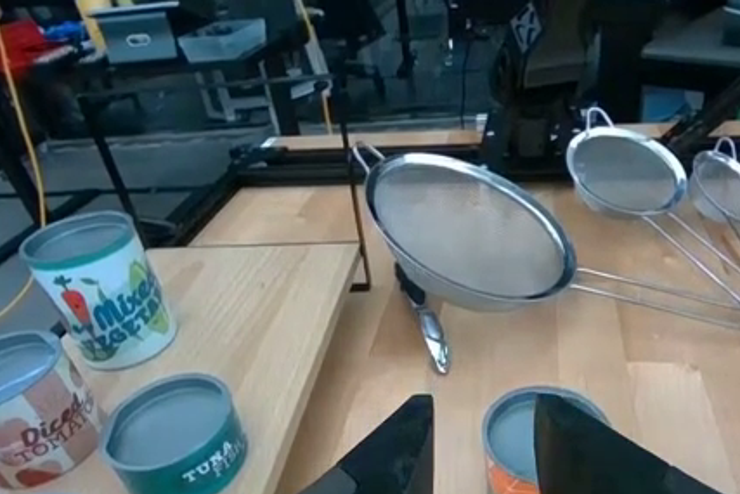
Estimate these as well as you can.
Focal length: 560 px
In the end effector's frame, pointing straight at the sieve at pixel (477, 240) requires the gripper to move down.
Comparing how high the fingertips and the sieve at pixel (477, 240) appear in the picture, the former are lower.
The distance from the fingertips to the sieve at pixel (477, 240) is 376 mm.
